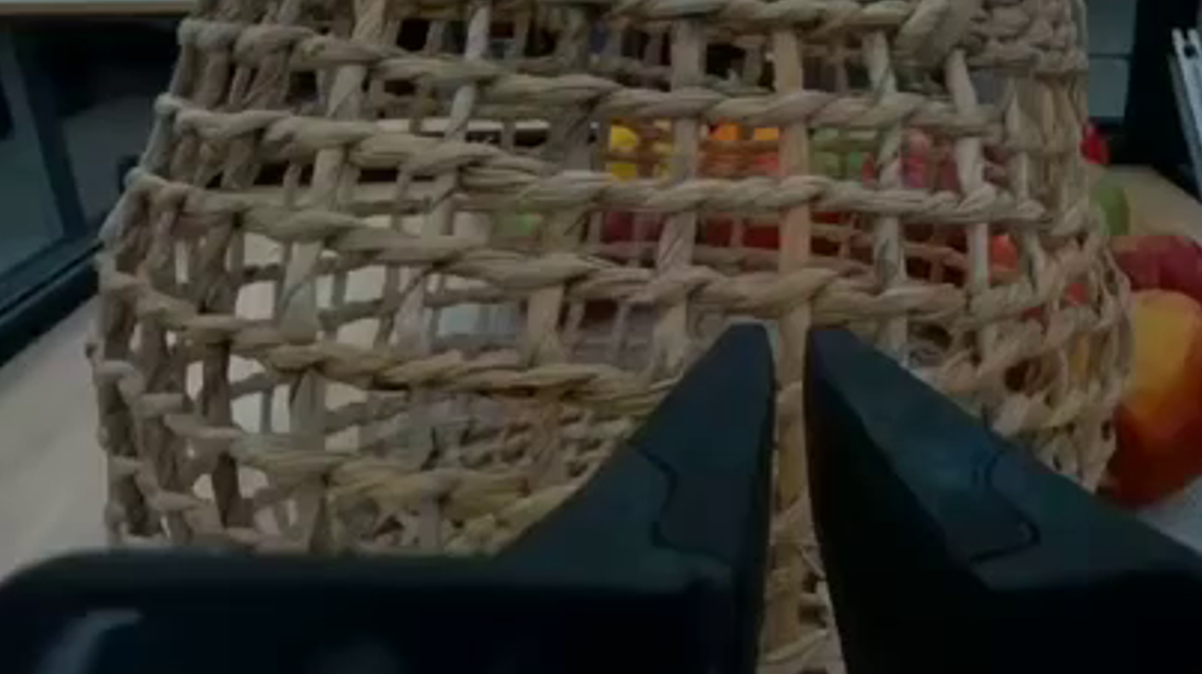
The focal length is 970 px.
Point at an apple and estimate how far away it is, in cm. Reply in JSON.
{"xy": [1179, 419], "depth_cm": 35.1}
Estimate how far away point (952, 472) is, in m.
0.07
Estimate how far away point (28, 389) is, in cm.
47.6
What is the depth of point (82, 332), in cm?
52.9
